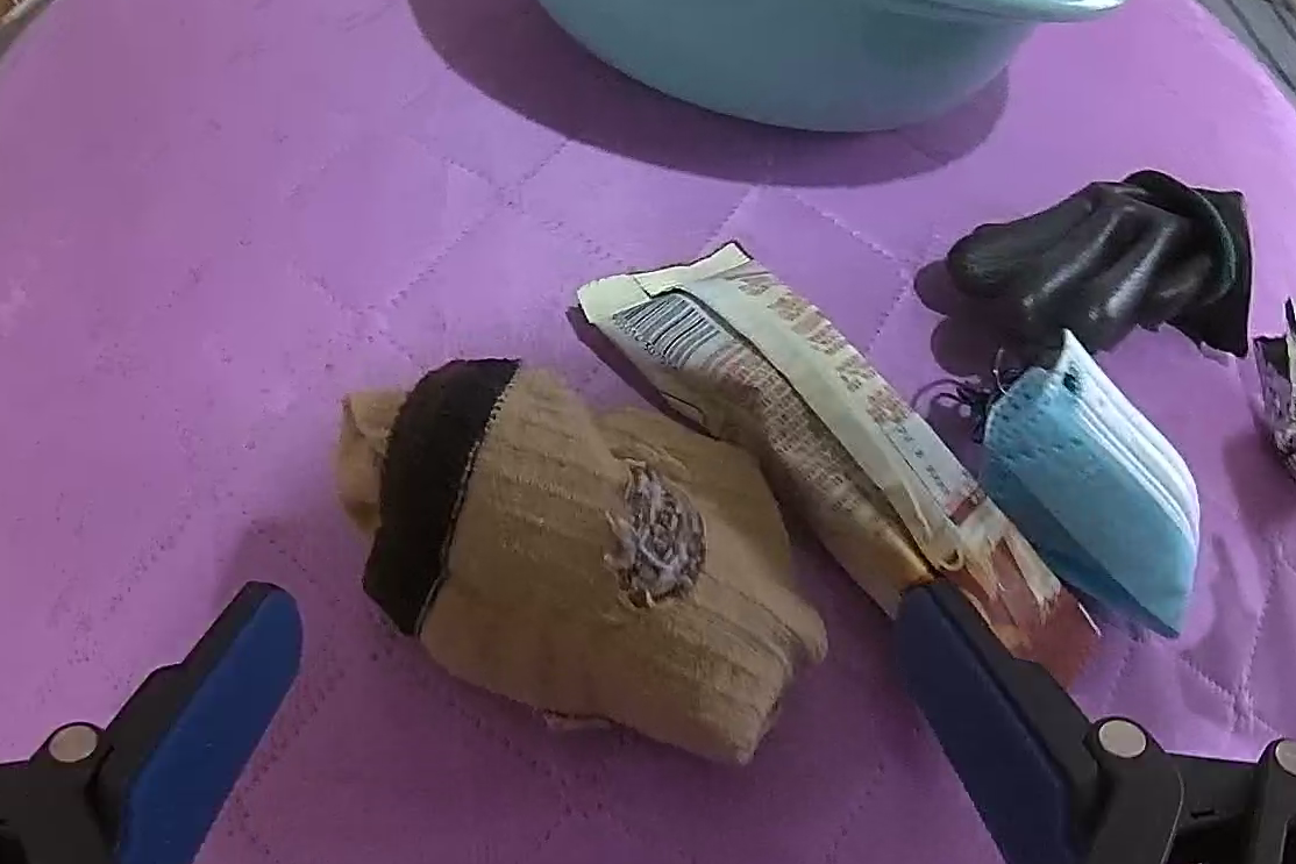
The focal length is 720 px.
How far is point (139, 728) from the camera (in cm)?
6.7
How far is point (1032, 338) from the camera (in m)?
0.164
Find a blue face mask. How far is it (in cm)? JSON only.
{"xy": [1095, 486], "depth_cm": 13.9}
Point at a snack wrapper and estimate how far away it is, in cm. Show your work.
Pixel: (816, 416)
Endpoints: (786, 502), (890, 387)
Size in the image = √((890 − 786)² + (502 − 387)²) = 155 px
Real size ≈ 3.5 cm
Distance from the camera = focal length × real size / size in the image = 720 × 3.5 / 155 = 16.3 cm
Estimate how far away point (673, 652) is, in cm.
11.8
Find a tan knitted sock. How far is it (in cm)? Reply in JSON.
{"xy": [595, 556], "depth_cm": 12.1}
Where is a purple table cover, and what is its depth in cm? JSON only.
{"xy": [141, 230], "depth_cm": 20.0}
